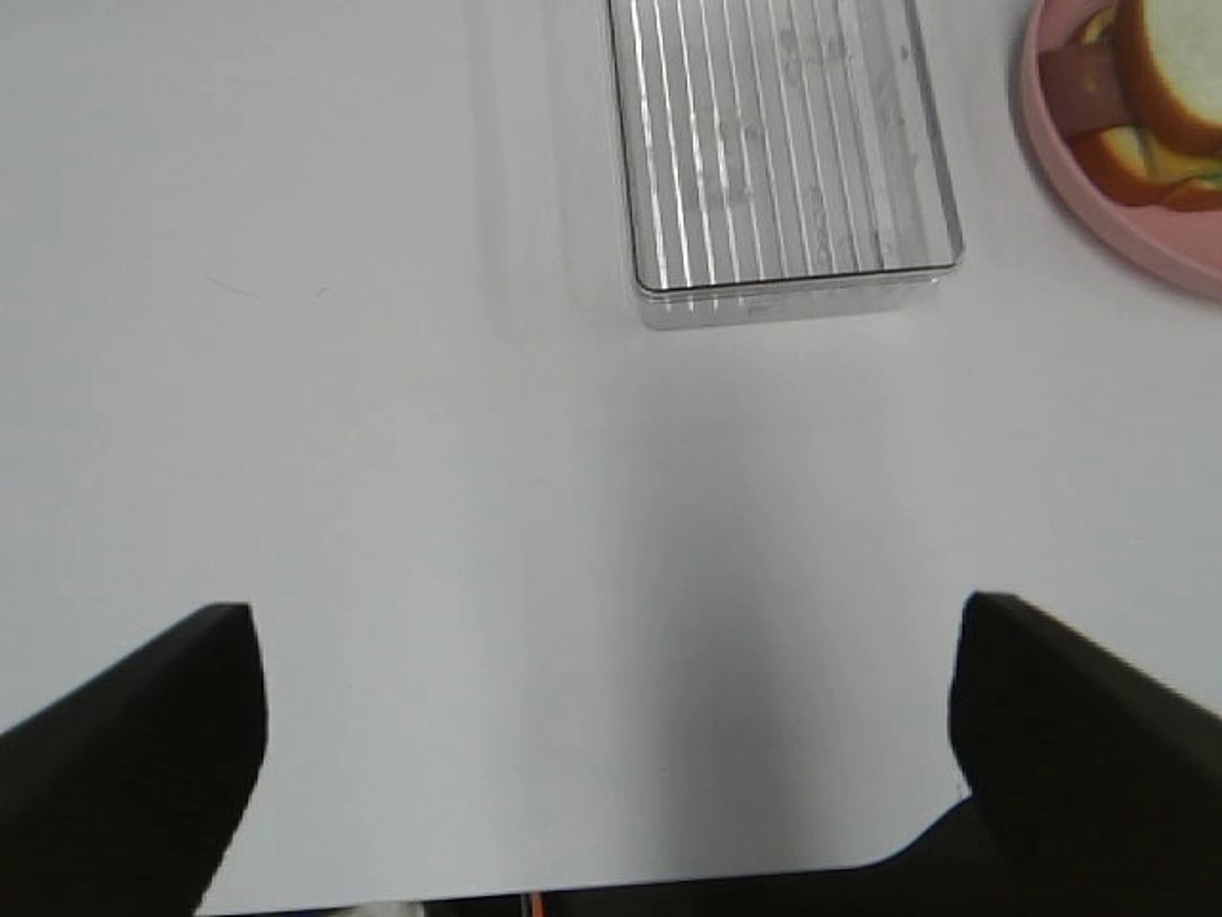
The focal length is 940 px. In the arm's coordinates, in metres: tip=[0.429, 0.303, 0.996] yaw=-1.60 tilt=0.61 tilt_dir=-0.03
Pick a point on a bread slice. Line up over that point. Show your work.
Bread slice: pixel (1169, 39)
Going straight down, the gripper lands at: (592, 656)
Error right in the image ≈ 0.238 m
Error up in the image ≈ 0.252 m
Image right, in the arm's axes = (cos(yaw), sin(yaw)) = (cos(-1.60), sin(-1.60)) = (-0.029, -1.000)
Image up, in the arm's axes = (-sin(yaw), cos(yaw)) = (1.000, -0.029)
Move = error right × image right + error up × image up = 0.238 × (-0.029, -1.000) + 0.252 × (1.000, -0.029) = (0.245, -0.245) m
New position = tip + move = (0.429, 0.303) + (0.245, -0.245) = (0.674, 0.058) m
Distance to move = √(0.245² + (-0.245)²) = 0.346 m
Lined up already (within 0.02 m)? 0.346 ≥ 0.02, so no
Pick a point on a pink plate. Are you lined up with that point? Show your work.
Pink plate: pixel (1177, 247)
Going straight down, the gripper lands at: (592, 656)
Error right in the image ≈ 0.258 m
Error up in the image ≈ 0.179 m
Image right, in the arm's axes = (cos(yaw), sin(yaw)) = (cos(-1.60), sin(-1.60)) = (-0.029, -1.000)
Image up, in the arm's axes = (-sin(yaw), cos(yaw)) = (1.000, -0.029)
Move = error right × image right + error up × image up = 0.258 × (-0.029, -1.000) + 0.179 × (1.000, -0.029) = (0.172, -0.263) m
New position = tip + move = (0.429, 0.303) + (0.172, -0.263) = (0.601, 0.040) m
Distance to move = √(0.172² + (-0.263)²) = 0.314 m
Lined up (within 0.02 m)? 0.314 ≥ 0.02, so no
